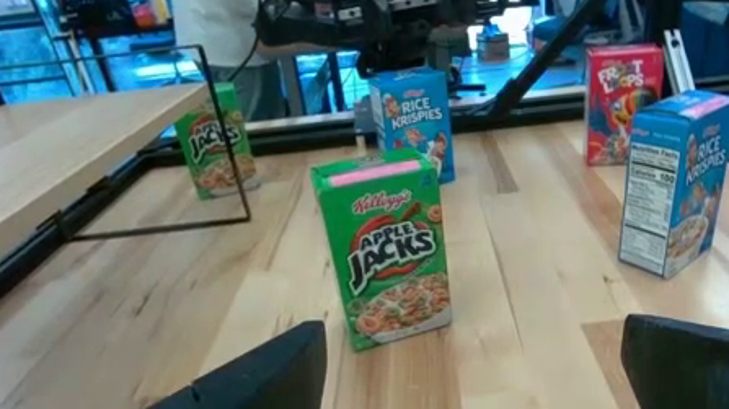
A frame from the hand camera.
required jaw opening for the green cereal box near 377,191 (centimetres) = 7
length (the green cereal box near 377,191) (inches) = 5
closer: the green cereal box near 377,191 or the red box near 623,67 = green cereal box
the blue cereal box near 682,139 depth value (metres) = 0.34
